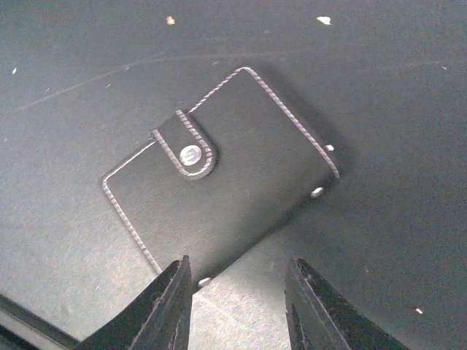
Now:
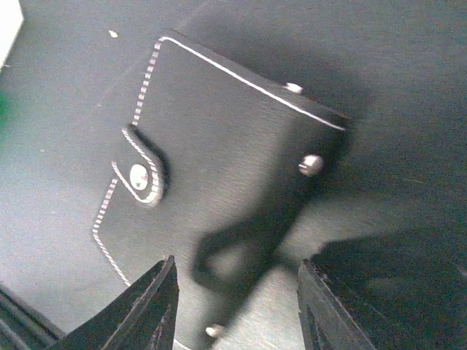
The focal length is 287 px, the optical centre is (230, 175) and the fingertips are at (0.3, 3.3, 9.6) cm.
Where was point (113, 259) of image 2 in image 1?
[123, 211]
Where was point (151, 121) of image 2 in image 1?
[209, 117]
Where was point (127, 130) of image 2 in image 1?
[185, 115]
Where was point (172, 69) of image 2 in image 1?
[243, 92]
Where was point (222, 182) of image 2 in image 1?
[256, 183]
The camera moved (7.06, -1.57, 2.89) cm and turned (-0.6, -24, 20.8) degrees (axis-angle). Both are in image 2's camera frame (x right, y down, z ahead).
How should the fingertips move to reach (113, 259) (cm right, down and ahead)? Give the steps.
In image 1: (123, 211)
Lens distortion: small
Corrected for the turn = (123, 211) rotated by (0.6, 24, -20.8) degrees = (263, 219)
Parallax in x = 263 − 113 = 150 px
Pixels from centre = 263 − 230 = 33 px
Depth = (focal length × move right − pixels from centre × move ahead) / parallax = (287 × 7.06 − 33 × 2.89) / 150 = (2026.22 − 95.37) / 150 = 1930.85 / 150 = 12.9 cm
Right of the camera = (x − centre x) × depth / focal length = (113 − 230) × 12.9 / 287 = -5.3 cm
Down from the camera = (y − centre y) × depth / focal length = (259 − 175) × 12.9 / 287 = 3.8 cm
From the fingertips = (right, down, depth) − fingertips = (-5.3, 3.8, 12.9) − (0.3, 3.3, 9.6) = (-5.6, 0.5, 3.3) cm
Is that point where the fingertips would close? no
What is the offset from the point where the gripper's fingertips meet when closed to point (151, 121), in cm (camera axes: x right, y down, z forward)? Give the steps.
In image 1: (209, 117)
Lens distortion: small
Corrected for the turn = (209, 117) rotated by (0.6, 24, -20.8) degrees = (309, 101)
Parallax in x = 309 − 151 = 158 px
Pixels from centre = 309 − 230 = 79 px
Depth = (focal length × move right − pixels from centre × move ahead) / parallax = (287 × 7.06 − 79 × 2.89) / 158 = (2026.22 − 228.31) / 158 = 1797.91 / 158 = 11.4 cm
Right of the camera = (x − centre x) × depth / focal length = (151 − 230) × 11.4 / 287 = -3.1 cm
Down from the camera = (y − centre y) × depth / focal length = (121 − 175) × 11.4 / 287 = -2.1 cm
From the fingertips = (right, down, depth) − fingertips = (-3.1, -2.1, 11.4) − (0.3, 3.3, 9.6) = (-3.4, -5.4, 1.8) cm
Is that point where the fingertips would close? no
